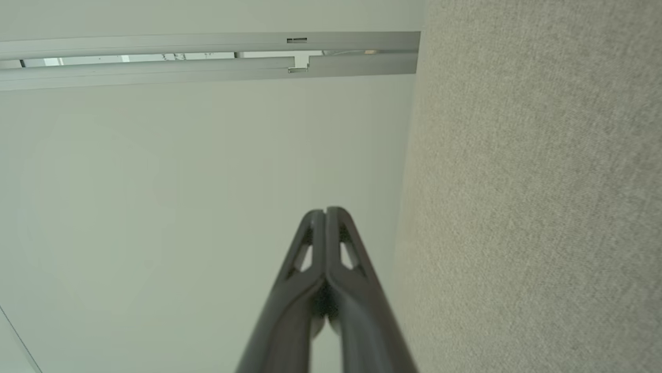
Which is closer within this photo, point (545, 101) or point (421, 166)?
point (545, 101)

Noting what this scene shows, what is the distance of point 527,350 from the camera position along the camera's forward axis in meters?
0.223

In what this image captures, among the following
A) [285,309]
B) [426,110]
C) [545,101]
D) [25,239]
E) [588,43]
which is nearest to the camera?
[285,309]

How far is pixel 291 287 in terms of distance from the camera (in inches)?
3.08

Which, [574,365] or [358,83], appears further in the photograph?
[358,83]

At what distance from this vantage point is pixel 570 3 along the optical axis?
0.178m

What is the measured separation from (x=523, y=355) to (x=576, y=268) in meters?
0.075

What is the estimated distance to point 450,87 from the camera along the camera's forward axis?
0.315 meters

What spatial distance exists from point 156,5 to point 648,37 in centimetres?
64.6

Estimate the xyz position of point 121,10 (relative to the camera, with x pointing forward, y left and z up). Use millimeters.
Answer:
(596, 331, 279)

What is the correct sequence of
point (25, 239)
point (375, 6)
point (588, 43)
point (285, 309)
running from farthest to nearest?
point (25, 239)
point (375, 6)
point (588, 43)
point (285, 309)

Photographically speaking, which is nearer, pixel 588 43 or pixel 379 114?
pixel 588 43

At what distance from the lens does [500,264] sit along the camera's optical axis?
24.6 centimetres

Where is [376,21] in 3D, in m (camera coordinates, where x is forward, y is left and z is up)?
(0.666, -0.079, 0.280)

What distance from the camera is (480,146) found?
0.870ft

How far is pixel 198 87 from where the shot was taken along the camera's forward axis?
0.676 meters

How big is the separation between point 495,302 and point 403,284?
230mm

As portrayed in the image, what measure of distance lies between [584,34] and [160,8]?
2.018 ft

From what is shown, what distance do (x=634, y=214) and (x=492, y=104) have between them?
11.6cm

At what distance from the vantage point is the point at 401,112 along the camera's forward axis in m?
0.744

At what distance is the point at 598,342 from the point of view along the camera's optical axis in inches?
6.81

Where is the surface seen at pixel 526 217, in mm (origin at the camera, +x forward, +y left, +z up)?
(218, -107, -17)

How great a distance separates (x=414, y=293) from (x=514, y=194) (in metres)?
0.229
